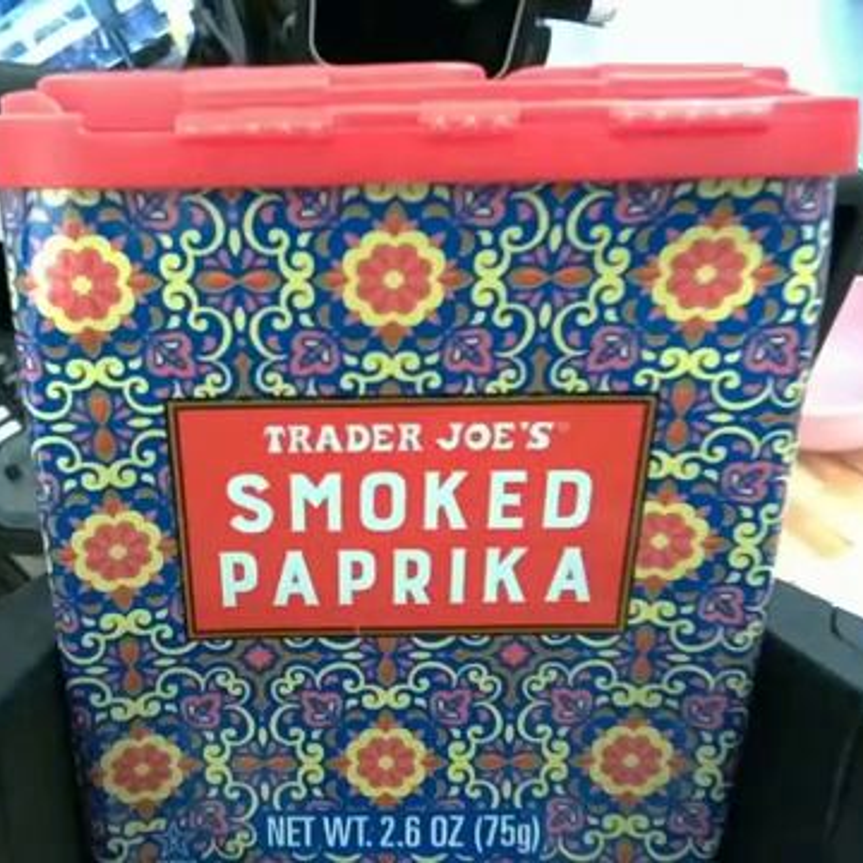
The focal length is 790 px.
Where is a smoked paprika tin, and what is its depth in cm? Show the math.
Location: (420, 310)
Edges: (37, 463), (789, 463)
Size in pixels = 789 - 37 = 752 px
Actual size ≈ 6.2 cm
Depth = focal length * actual size / size in pixels = 790 * 6.2 / 752 = 6.5 cm
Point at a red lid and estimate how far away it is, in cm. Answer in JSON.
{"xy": [382, 123], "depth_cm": 5.6}
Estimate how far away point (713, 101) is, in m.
0.055
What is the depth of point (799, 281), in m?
0.058
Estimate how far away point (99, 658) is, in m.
0.070
